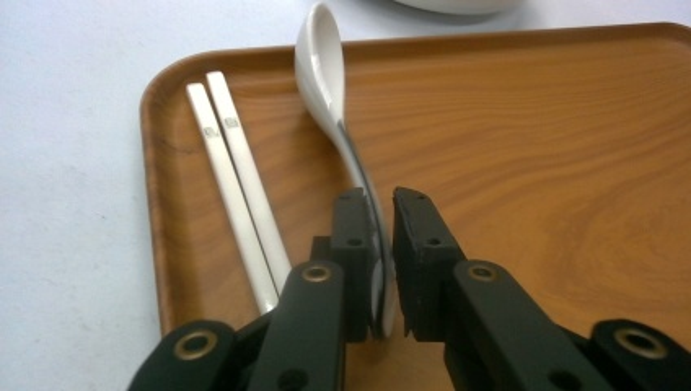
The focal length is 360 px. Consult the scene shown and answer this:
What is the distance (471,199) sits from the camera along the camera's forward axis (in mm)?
147

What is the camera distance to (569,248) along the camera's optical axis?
0.468 ft

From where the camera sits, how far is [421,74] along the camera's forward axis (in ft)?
0.61

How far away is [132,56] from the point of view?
0.16 m

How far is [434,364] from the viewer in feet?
0.36

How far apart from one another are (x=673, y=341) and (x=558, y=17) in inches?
11.33

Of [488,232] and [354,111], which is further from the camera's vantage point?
[354,111]

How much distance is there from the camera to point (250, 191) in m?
0.13

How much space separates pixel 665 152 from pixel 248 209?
0.22m

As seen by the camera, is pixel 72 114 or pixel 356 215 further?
pixel 72 114

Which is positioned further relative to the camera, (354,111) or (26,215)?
(354,111)

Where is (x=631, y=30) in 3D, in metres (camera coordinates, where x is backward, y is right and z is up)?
(-0.248, 0.202, 0.117)

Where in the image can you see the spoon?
(326,74)

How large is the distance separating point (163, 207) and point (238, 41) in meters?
0.11

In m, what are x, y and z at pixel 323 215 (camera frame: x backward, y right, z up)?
(-0.130, -0.008, -0.007)

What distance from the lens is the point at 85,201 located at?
0.12 m

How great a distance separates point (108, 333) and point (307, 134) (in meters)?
0.10

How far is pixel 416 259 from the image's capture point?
0.243 ft
